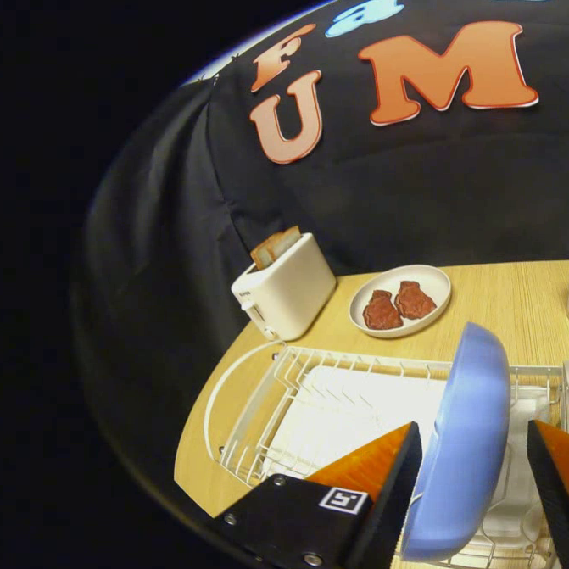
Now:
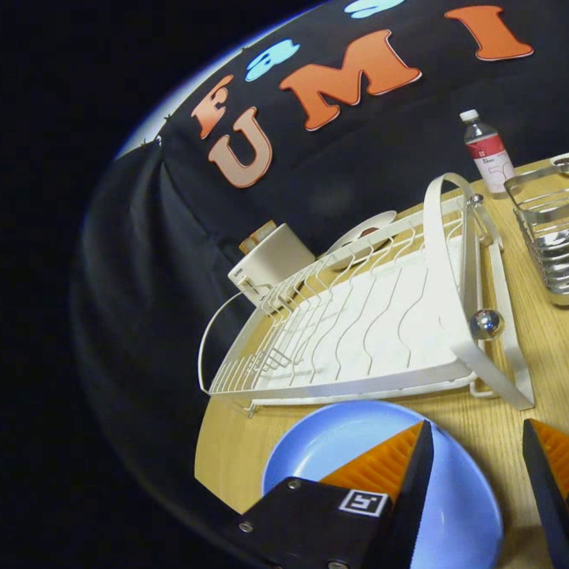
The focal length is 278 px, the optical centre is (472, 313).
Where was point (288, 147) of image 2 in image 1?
[341, 134]
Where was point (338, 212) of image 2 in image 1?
[376, 235]
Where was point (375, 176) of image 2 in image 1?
[431, 208]
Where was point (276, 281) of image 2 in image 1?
[283, 318]
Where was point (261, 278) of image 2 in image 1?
[267, 311]
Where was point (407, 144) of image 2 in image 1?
[484, 185]
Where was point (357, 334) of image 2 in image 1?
hidden
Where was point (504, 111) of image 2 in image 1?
out of view
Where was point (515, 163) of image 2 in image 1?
out of view
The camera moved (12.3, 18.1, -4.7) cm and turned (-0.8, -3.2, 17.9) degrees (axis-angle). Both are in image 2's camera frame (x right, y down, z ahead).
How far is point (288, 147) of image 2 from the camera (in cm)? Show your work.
In image 1: (341, 134)
Lens distortion: too large to triangulate
Estimated depth ≈ 51.3 cm
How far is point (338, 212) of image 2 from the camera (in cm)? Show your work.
In image 1: (376, 235)
Lens distortion: too large to triangulate
Estimated depth ≈ 70.4 cm
